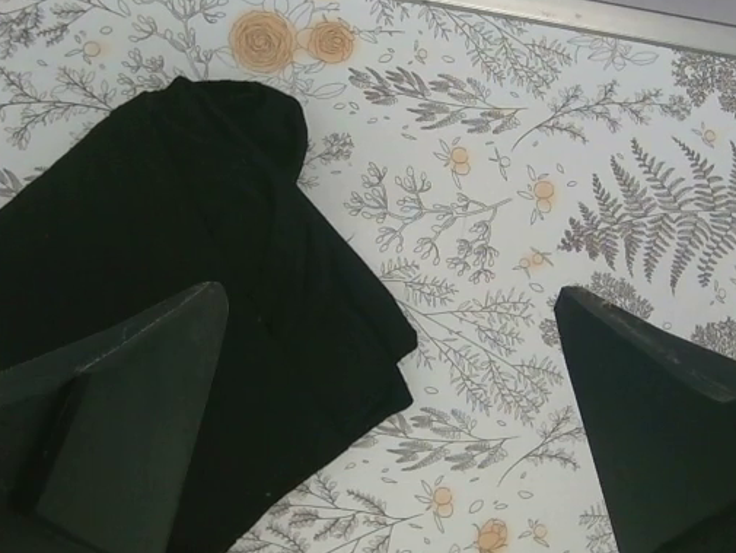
the black cloth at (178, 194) along-axis offset from the jaw tips = 12.5 cm
the black cloth lateral offset from the gripper axis = Left: 11.5 cm
